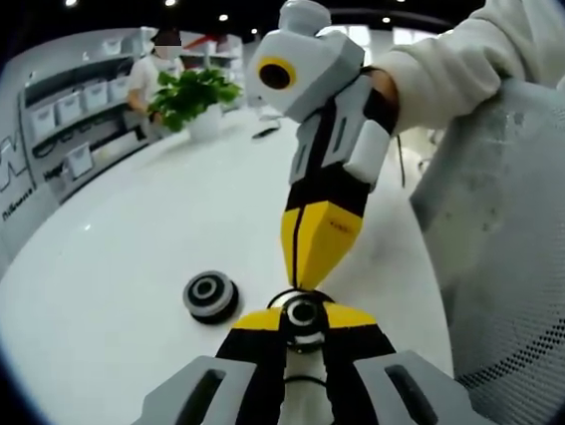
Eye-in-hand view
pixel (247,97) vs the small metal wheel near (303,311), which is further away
Pixel (247,97)
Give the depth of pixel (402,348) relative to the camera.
100 millimeters
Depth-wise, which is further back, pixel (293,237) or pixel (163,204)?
Pixel (163,204)
